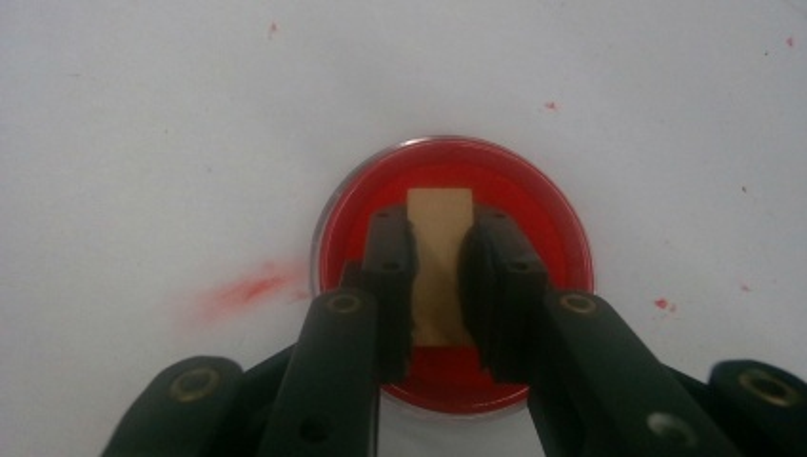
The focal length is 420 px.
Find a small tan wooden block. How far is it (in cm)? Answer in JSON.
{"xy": [438, 206], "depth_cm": 9.5}
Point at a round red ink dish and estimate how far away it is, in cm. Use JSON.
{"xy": [450, 387], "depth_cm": 10.5}
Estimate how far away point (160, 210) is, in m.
0.12
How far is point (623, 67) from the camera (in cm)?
15.4
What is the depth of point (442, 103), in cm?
14.2
